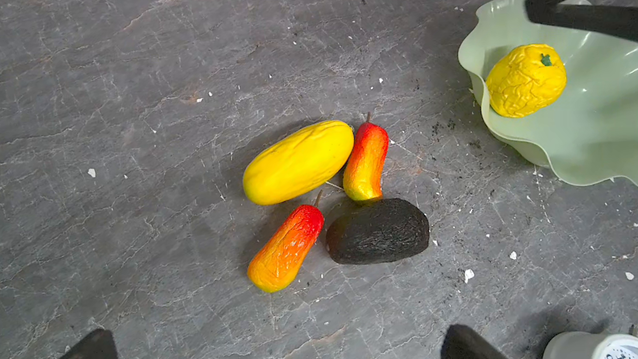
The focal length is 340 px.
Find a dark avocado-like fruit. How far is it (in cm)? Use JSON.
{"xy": [383, 233], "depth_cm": 28.2}
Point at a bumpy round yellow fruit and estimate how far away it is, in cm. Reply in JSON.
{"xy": [528, 77], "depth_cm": 34.6}
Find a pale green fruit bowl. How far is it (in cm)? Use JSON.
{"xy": [619, 125], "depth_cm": 36.6}
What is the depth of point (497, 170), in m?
0.364
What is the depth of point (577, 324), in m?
0.307
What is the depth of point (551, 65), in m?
0.343
